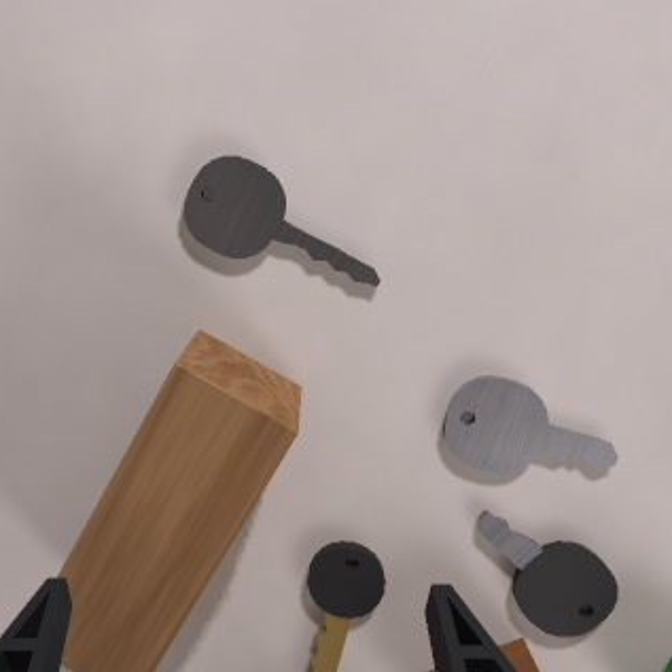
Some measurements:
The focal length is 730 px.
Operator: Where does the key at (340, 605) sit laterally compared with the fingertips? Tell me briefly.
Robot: From here, 27 mm to the right.
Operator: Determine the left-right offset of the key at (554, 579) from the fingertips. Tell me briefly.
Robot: About 86 mm to the right, I think.
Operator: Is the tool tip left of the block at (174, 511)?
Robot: no
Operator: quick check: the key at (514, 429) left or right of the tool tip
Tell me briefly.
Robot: right
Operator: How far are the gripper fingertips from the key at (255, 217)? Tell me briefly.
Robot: Something like 99 mm.
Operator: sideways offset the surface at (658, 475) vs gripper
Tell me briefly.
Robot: 112 mm to the right.
